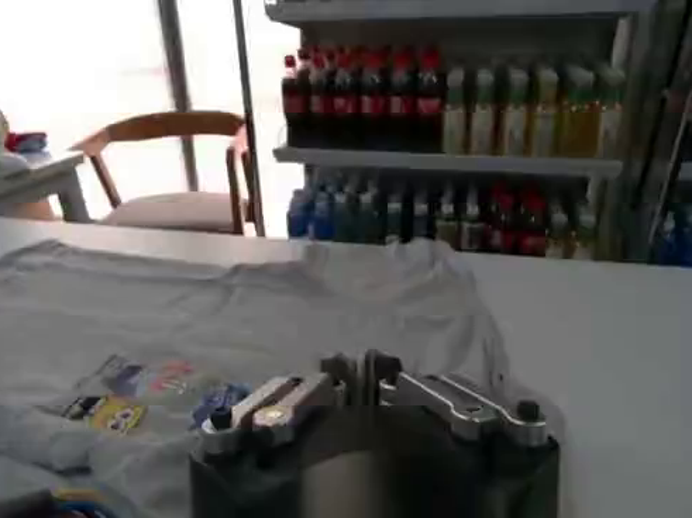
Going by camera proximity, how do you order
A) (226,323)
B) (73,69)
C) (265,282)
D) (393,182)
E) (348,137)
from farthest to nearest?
1. (73,69)
2. (393,182)
3. (348,137)
4. (265,282)
5. (226,323)

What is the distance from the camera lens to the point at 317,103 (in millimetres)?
1236

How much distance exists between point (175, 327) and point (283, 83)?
3.274 ft

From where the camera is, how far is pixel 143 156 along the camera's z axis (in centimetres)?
212.0

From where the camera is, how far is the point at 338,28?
4.697 ft

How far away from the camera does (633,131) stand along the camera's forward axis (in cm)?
109.2

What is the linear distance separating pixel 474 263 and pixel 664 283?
0.617 feet

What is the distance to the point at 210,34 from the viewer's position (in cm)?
183.6

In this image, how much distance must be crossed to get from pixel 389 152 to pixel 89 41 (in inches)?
60.86

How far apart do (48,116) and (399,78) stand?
182.0 cm

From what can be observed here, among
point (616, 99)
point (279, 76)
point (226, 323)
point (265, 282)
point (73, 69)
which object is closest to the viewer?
point (226, 323)

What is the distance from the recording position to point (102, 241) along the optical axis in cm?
59.9

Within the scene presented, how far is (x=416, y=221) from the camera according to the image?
4.204ft

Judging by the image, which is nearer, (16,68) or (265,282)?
(265,282)

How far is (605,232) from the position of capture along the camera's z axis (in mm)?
1228

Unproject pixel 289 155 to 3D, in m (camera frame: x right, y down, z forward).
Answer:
(-0.157, -0.287, 1.308)

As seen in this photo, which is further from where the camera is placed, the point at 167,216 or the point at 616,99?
the point at 167,216

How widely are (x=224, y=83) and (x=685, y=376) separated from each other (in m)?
1.903

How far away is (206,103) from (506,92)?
1.303 m

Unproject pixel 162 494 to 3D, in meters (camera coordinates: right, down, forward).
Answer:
(-0.105, 0.134, 0.262)

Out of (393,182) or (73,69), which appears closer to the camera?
(393,182)

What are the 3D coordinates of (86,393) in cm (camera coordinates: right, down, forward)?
(-19.1, 9.9, 34.1)

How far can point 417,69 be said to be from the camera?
117.1 centimetres
